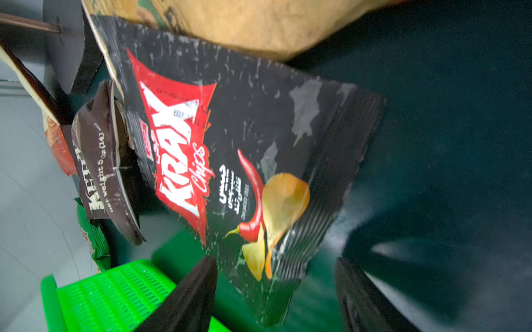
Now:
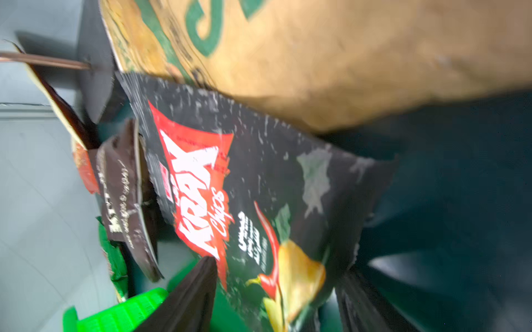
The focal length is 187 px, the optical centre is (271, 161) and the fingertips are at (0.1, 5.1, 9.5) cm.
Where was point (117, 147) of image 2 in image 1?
[92, 109]
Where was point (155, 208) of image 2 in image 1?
[135, 174]
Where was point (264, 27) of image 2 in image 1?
out of view
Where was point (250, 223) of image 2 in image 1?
[231, 174]
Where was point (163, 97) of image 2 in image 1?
[143, 44]
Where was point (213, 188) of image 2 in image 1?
[194, 143]
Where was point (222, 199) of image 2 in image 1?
[203, 154]
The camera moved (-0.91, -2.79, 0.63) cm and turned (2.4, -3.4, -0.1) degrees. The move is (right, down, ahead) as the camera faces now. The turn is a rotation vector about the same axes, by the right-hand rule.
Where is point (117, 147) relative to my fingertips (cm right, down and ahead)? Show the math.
Match in image 1: (92, 109)
Lens distortion: small, but non-square pixels can throw off triangulation
Depth ~ 20.1 cm
Right of the camera ~ -16.8 cm
Down from the camera ~ -1.4 cm
Offset = (right, down, depth) - fingertips = (-16.8, -1.4, 20.1) - (0.1, 5.1, 9.5) = (-16.9, -6.5, 10.6) cm
Between the fingers? no
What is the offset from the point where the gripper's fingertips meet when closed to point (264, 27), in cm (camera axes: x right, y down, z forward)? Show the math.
Match in image 1: out of view, so can't triangulate
Depth ~ 7.5 cm
Right of the camera ~ -0.3 cm
Down from the camera ~ -5.1 cm
Offset = (right, down, depth) - fingertips = (-0.3, -5.1, 7.5) - (0.1, 5.1, 9.5) = (-0.4, -10.2, -2.0) cm
Between the fingers? no
